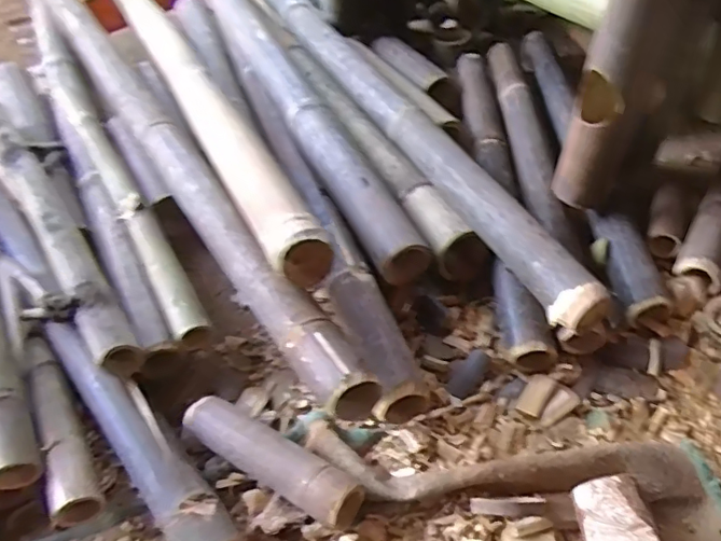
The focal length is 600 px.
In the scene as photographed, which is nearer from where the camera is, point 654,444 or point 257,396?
point 654,444

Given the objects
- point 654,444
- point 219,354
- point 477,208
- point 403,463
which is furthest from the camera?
point 219,354

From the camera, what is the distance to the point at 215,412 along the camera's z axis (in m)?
0.689

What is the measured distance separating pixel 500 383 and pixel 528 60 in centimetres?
62.8

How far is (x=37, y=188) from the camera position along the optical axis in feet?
3.171

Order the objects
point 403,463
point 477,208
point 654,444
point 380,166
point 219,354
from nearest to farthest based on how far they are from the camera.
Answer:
point 654,444 < point 403,463 < point 477,208 < point 219,354 < point 380,166

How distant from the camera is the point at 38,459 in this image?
695 mm

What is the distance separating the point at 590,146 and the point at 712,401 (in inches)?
13.31

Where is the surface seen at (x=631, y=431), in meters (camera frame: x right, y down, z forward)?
(0.302, 0.180, 0.619)

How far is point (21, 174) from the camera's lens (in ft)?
3.208

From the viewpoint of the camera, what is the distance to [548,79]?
3.351ft

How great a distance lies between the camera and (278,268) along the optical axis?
0.639 m

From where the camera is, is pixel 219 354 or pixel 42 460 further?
pixel 219 354

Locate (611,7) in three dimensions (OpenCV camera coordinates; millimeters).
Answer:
(274, -285, 637)

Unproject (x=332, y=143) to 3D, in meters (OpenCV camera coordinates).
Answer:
(-0.032, -0.180, 0.910)

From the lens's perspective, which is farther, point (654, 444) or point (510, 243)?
point (510, 243)

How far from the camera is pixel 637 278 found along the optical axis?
27.13 inches

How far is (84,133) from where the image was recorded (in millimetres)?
1092

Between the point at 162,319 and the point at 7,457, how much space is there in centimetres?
20.7

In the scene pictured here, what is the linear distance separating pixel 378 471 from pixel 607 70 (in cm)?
52.1

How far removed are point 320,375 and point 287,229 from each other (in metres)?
0.159

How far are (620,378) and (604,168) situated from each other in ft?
0.863

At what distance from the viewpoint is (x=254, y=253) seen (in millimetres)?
707
